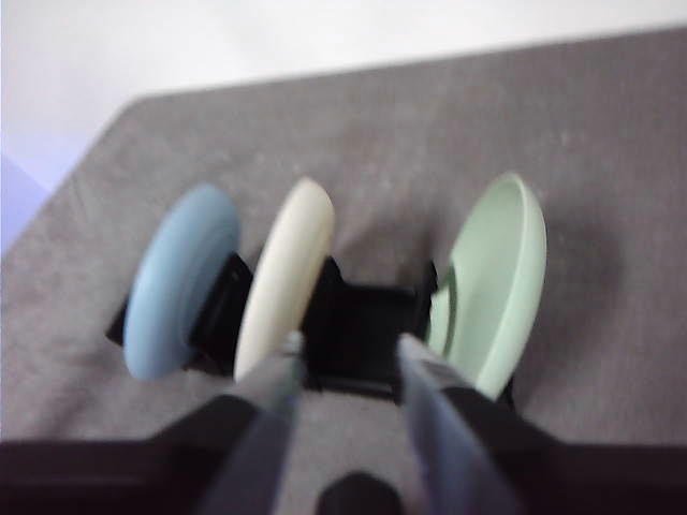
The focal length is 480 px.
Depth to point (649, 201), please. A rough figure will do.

The depth is 47 cm.

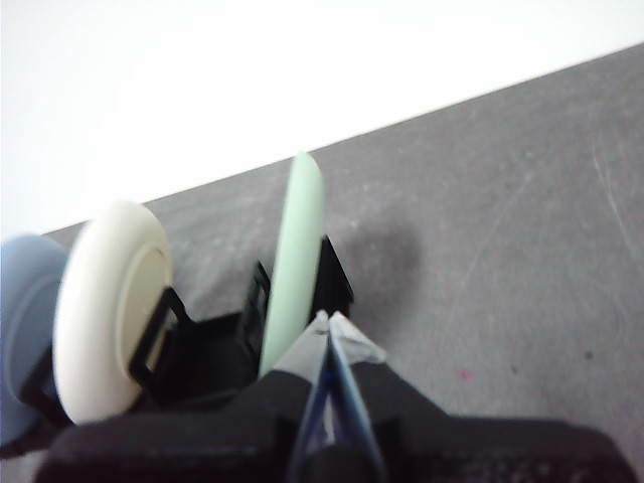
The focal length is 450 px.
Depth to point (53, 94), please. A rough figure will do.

The depth is 78 cm.

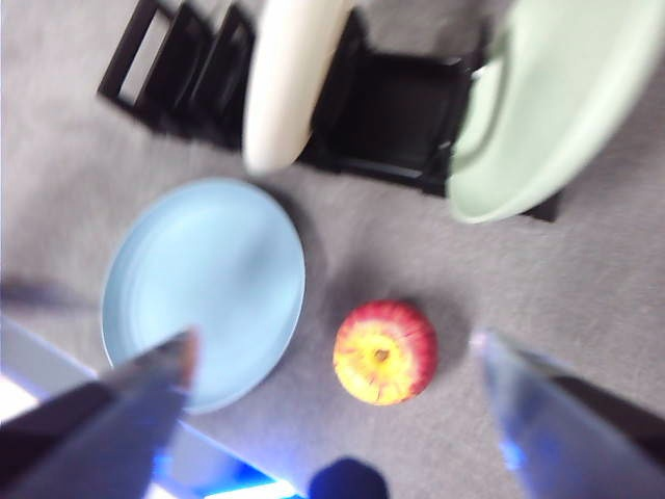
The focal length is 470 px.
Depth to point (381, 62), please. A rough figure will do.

The depth is 41 cm.

